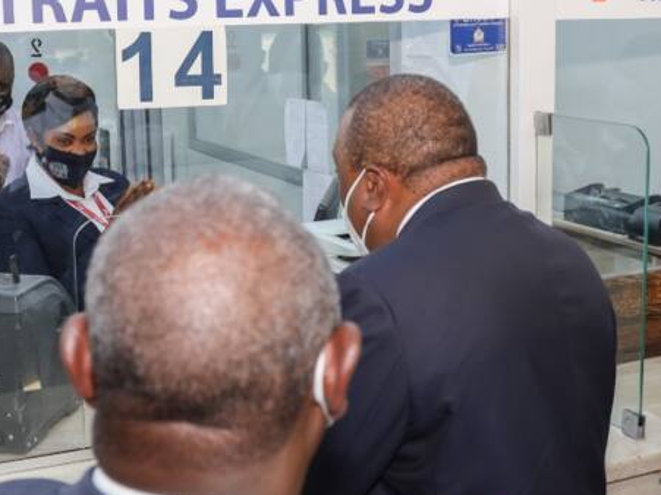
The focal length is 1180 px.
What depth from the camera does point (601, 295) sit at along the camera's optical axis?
1.67 metres

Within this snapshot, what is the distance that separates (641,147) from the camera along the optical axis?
229 centimetres

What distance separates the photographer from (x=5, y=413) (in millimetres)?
2282

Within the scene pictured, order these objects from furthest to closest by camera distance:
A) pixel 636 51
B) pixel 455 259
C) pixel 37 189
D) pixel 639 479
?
1. pixel 636 51
2. pixel 37 189
3. pixel 639 479
4. pixel 455 259

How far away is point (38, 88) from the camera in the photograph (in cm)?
272

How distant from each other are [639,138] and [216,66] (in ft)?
2.82

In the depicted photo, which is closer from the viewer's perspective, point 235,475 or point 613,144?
point 235,475

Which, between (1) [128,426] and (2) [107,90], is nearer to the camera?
(1) [128,426]

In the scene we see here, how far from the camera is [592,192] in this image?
270 centimetres

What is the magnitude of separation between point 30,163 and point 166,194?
2.01m

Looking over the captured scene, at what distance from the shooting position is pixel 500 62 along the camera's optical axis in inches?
102

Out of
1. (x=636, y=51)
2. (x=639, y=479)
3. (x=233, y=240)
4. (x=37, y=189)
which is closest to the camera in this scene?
(x=233, y=240)

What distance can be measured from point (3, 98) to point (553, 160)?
1.40 metres

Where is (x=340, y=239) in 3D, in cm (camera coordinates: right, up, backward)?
(3, 2, -285)

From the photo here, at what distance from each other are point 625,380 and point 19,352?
1.20m

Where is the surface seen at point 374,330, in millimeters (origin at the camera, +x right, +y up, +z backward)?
(54, -101, -1451)

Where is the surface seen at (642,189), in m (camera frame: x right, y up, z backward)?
(0.63, 0.12, -2.34)

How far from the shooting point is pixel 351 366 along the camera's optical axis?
870 millimetres

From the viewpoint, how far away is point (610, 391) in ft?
5.60

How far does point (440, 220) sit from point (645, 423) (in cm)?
101

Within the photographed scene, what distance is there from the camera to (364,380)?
144cm

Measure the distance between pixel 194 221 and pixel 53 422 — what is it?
1.67m

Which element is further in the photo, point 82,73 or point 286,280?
point 82,73
